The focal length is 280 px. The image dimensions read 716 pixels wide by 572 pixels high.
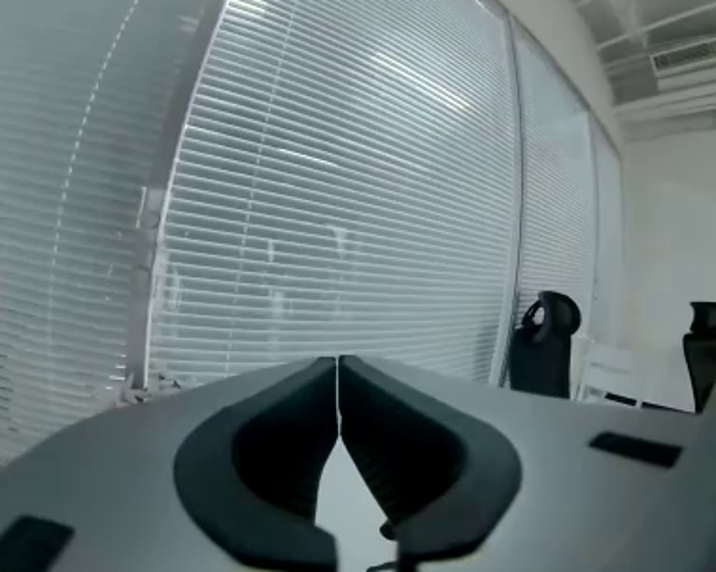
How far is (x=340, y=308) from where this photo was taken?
637mm

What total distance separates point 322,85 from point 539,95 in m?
1.133

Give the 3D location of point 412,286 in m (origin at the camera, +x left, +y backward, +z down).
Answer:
(-0.141, -0.737, 0.002)

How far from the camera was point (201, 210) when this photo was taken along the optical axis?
1.488ft

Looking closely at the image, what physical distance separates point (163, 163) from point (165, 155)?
14 millimetres

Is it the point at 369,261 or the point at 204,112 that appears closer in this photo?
the point at 204,112

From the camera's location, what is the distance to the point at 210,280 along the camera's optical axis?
48.5cm

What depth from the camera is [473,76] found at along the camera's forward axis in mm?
768

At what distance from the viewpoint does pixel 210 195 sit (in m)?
0.457

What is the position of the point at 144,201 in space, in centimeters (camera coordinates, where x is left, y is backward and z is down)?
(36.2, -39.3, -13.1)

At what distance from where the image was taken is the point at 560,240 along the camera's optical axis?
1187 mm

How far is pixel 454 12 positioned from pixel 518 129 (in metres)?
0.507

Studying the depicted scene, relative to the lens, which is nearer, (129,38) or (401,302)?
(129,38)

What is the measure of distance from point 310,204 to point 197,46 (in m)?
0.400

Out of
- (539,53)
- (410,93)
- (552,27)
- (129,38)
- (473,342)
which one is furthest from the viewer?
(552,27)

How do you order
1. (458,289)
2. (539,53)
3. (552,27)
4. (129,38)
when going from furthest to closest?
(552,27), (539,53), (458,289), (129,38)

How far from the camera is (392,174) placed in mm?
653

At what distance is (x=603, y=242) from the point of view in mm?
1674

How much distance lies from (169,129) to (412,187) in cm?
56.6

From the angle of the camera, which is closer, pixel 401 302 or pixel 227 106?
pixel 227 106

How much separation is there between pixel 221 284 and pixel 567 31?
8.651 ft

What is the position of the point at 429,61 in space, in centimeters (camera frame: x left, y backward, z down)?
(-22.6, -66.7, -65.2)

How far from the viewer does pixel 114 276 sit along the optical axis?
387mm
